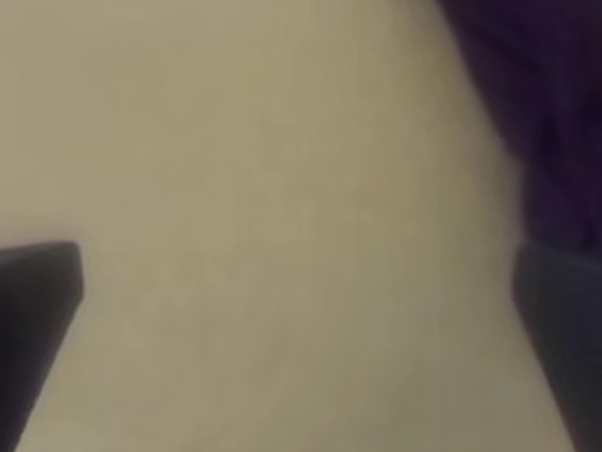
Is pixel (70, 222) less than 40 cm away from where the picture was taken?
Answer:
Yep
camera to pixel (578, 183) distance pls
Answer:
33.4 cm
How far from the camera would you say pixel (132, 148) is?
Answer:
32.2 cm
